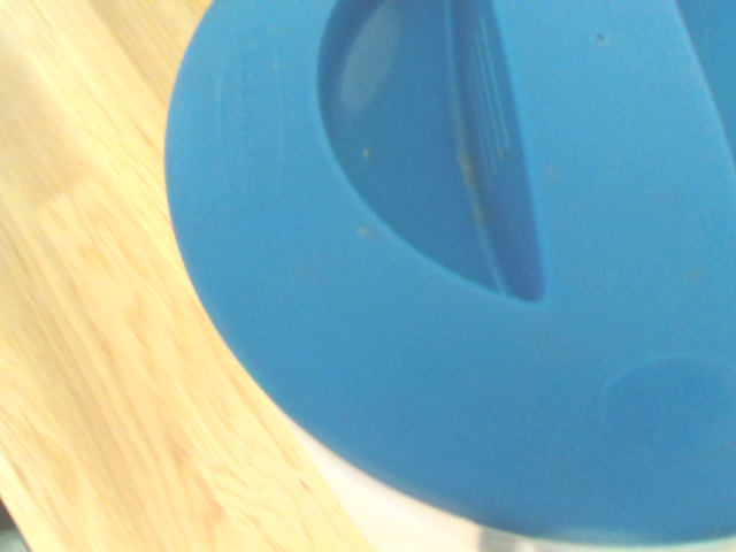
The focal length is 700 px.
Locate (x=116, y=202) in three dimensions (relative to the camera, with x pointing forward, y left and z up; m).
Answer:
(0.433, 0.156, 0.041)

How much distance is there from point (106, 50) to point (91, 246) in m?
0.128

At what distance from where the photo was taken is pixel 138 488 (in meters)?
0.407

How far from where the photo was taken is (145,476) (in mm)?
408

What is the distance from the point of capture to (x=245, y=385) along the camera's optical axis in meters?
0.413

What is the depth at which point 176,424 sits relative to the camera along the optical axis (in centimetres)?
41.2

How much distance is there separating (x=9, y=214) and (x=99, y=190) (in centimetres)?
5.7

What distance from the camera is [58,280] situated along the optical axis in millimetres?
427

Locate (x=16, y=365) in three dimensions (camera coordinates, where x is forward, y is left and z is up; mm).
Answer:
(420, 211, -57)

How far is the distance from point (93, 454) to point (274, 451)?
0.106 m

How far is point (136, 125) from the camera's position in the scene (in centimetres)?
44.1

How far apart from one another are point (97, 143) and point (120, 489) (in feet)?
0.691

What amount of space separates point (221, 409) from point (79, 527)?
103 mm

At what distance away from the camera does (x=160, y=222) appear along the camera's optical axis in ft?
1.413

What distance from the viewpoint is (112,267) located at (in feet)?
1.402

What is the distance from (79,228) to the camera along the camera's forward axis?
432 mm

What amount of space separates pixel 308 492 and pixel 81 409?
0.143 meters

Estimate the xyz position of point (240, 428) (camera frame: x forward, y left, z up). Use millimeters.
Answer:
(409, 75, -93)
